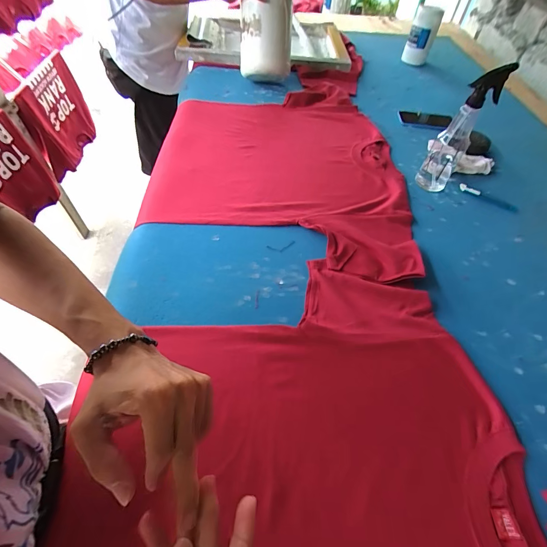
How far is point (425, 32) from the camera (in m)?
1.121
